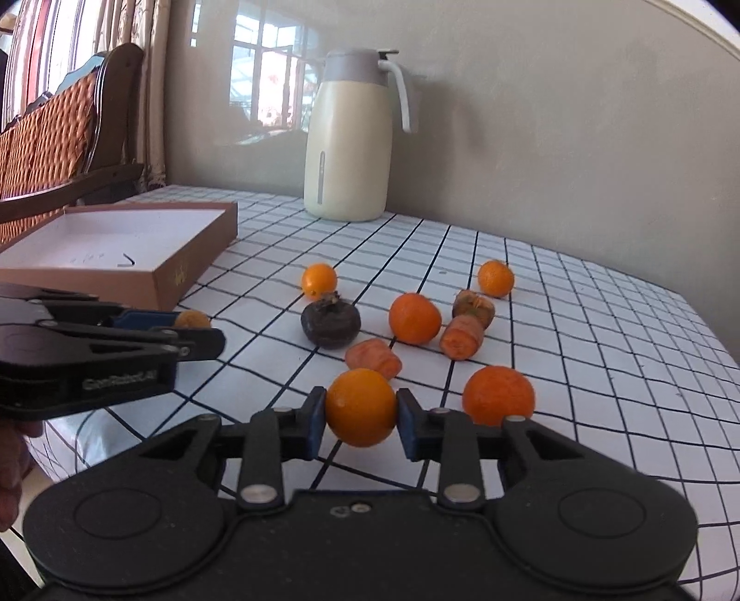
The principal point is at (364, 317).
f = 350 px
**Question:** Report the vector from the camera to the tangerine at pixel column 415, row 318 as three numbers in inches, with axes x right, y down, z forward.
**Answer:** [1.5, 0.1, 9.8]

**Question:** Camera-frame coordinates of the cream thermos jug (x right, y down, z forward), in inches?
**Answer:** [-0.6, -10.6, 17.6]

